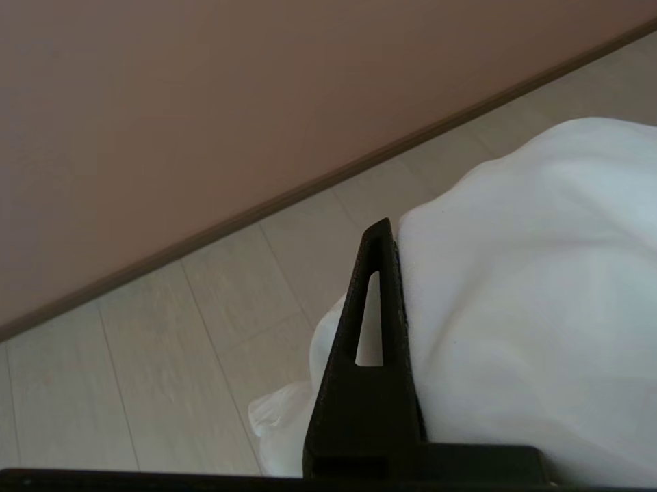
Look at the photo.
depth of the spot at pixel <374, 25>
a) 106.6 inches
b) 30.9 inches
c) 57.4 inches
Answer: b
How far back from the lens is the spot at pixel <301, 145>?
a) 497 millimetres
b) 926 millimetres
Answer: b
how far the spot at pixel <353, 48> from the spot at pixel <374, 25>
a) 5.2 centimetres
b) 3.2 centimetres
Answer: a
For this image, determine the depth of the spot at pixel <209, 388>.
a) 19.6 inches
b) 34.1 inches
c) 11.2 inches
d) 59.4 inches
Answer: b
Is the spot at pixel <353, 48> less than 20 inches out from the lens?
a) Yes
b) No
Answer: b
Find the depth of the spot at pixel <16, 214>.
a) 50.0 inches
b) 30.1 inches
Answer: b
